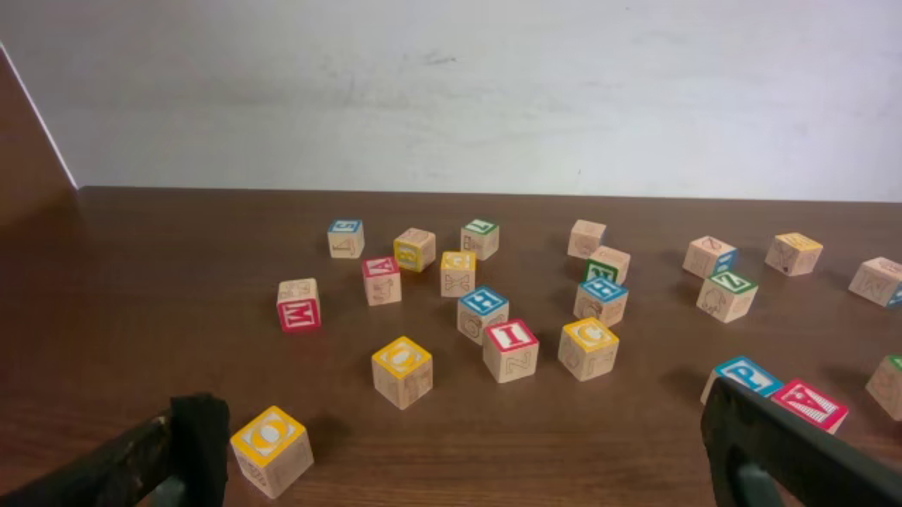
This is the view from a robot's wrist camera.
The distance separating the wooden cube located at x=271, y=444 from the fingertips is 19.4 cm.
